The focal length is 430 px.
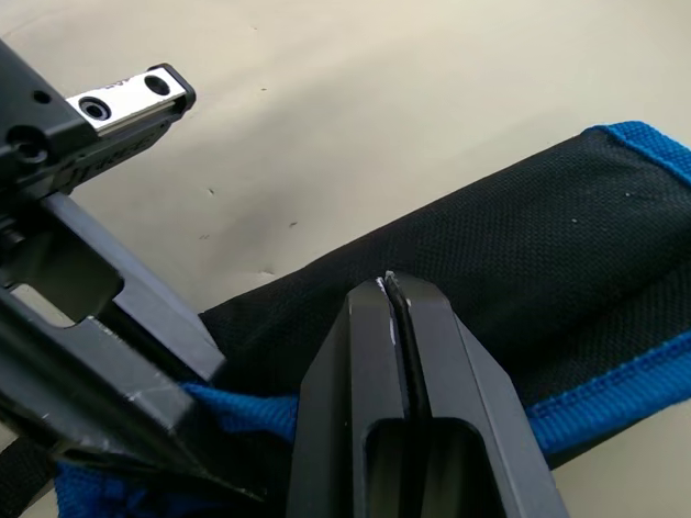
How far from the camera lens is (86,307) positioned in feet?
0.322

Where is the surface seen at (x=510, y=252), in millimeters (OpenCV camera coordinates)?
(40, -2, 104)

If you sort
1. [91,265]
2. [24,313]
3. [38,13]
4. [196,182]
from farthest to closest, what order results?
[38,13]
[196,182]
[91,265]
[24,313]

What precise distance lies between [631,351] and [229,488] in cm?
8.5

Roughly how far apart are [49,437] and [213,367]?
0.105 ft

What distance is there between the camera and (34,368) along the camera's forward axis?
7.2cm

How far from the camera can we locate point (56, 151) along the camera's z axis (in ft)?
0.283

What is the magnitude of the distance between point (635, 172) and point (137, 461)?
0.447ft

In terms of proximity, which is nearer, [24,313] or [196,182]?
[24,313]

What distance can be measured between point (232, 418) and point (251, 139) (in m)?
0.102

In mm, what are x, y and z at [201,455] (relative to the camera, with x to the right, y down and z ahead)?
(-27, 37, 79)

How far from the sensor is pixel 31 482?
0.333 ft

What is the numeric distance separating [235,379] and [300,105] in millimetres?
106

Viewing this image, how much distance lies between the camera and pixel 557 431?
0.077 m

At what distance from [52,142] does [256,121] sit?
0.273 feet

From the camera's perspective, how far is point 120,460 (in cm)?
7.4

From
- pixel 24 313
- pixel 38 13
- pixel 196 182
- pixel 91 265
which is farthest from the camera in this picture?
pixel 38 13

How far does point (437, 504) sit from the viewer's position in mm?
62

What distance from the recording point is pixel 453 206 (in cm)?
12.0

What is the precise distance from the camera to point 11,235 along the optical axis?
90 millimetres

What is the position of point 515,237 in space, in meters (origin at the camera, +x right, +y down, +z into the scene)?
(0.043, -0.005, 0.107)

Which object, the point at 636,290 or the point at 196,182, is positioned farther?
the point at 196,182

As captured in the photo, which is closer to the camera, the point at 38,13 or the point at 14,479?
the point at 14,479
